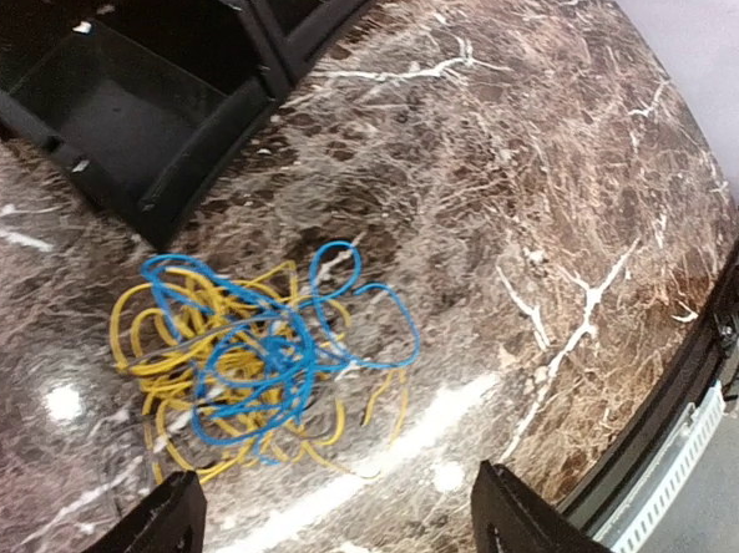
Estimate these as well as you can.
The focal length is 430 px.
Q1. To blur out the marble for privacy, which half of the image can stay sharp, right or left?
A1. left

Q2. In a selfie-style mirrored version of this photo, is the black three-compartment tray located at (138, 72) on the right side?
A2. yes

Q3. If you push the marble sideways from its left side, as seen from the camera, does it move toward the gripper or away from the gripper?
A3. away from the gripper

